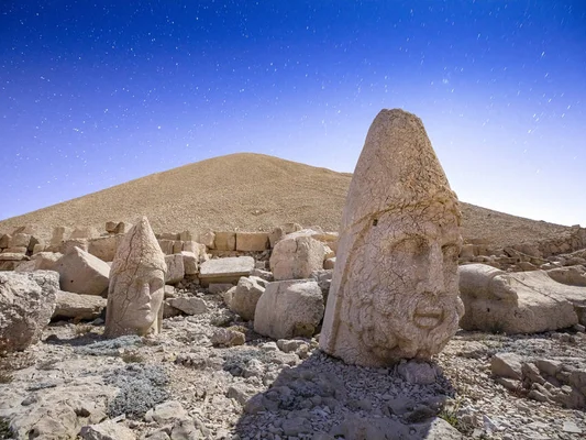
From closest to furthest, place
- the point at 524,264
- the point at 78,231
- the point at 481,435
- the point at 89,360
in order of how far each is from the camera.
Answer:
the point at 481,435 → the point at 89,360 → the point at 524,264 → the point at 78,231

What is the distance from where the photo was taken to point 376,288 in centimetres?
402

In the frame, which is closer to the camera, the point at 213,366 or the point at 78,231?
the point at 213,366

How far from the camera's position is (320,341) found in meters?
4.56

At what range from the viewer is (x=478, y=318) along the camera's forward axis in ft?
21.3

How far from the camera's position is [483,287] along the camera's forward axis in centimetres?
642

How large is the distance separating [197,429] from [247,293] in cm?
417

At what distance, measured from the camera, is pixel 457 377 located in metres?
4.13

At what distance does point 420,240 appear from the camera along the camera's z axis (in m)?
4.10

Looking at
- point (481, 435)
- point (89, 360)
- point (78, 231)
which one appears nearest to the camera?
point (481, 435)

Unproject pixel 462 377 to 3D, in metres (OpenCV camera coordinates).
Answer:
(1.71, 1.60, 4.14)

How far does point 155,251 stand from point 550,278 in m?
7.21

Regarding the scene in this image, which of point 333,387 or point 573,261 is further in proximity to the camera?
point 573,261

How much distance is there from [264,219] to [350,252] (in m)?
22.2

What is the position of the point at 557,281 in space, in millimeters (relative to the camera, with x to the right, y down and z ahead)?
(5070, 1169, 7864)

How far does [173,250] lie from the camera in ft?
35.8

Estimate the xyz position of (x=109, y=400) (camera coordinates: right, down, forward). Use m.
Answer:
(-1.45, 1.43, 3.15)

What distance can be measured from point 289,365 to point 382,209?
74.6 inches

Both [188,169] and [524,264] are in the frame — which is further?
[188,169]

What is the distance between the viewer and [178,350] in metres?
5.03

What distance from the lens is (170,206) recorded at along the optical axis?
28.9 metres

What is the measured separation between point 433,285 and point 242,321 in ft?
12.6

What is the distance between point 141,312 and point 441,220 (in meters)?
4.23
